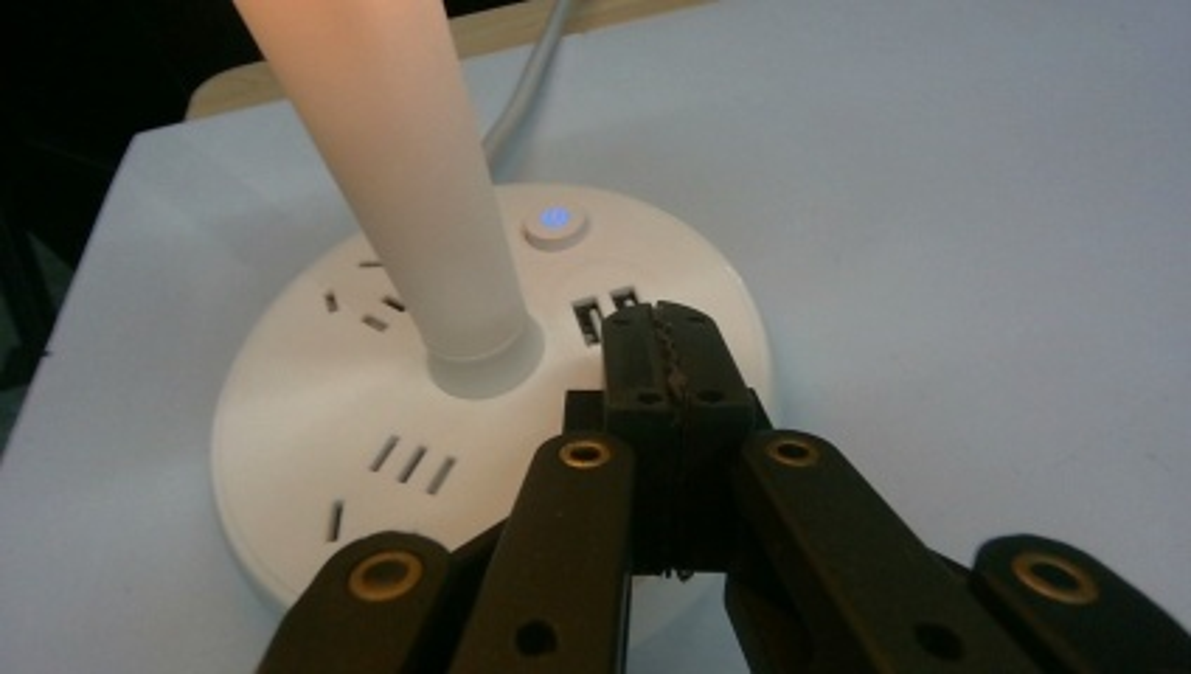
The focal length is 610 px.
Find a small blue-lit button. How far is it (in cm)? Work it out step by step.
Location: (557, 226)
Edge pixels: (527, 234), (584, 220)
Span in the image = √((584 - 527)² + (234 - 220)²) = 59 px
True span ≈ 1.4 cm
Distance = focal length × true span / span in the image = 610 × 1.4 / 59 = 14.5 cm
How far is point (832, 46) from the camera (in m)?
0.248
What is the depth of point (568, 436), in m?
0.077
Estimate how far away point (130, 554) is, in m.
0.142
